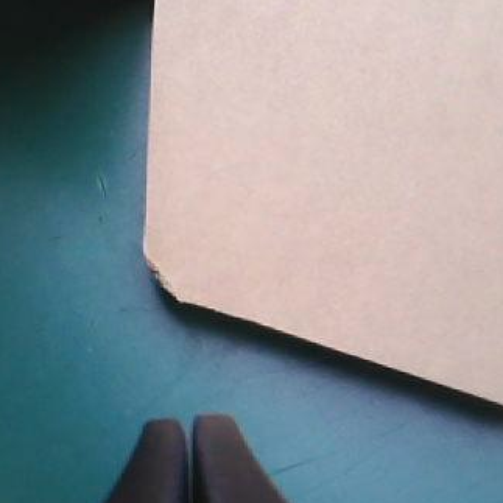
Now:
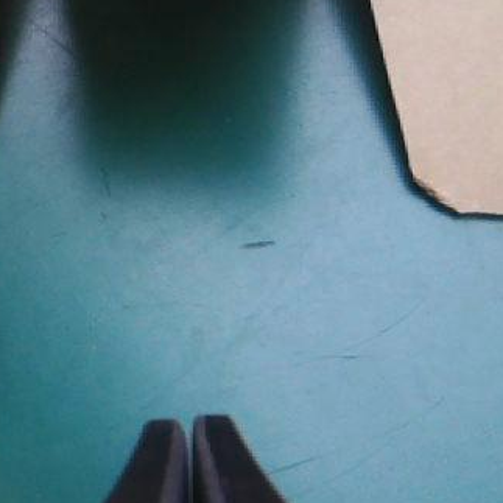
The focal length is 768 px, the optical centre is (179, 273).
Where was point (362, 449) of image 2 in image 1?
[357, 451]
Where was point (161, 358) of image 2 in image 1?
[158, 361]
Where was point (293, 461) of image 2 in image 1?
[289, 464]
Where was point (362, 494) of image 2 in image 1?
[357, 496]
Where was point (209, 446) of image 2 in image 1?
on the gripper
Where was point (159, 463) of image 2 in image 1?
on the gripper
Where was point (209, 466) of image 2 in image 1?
on the gripper
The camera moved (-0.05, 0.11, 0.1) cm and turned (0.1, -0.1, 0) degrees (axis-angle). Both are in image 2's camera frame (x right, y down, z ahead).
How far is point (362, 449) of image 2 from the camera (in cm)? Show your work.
Same point in image 1: (357, 451)
Lens distortion: small
Corrected for the turn = (357, 451) rotated by (-0.1, 0.1, 0) degrees = (358, 452)
Parallax in x = 358 - 362 = -4 px, too small to triangulate
Depth by eye ~ 20.6 cm
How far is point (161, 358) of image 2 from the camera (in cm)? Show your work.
Same point in image 1: (158, 361)
Lens distortion: small
Corrected for the turn = (158, 361) rotated by (-0.1, 0.1, 0) degrees = (159, 362)
Parallax in y = 362 - 358 = 4 px, too small to triangulate
Depth by eye ~ 21.4 cm
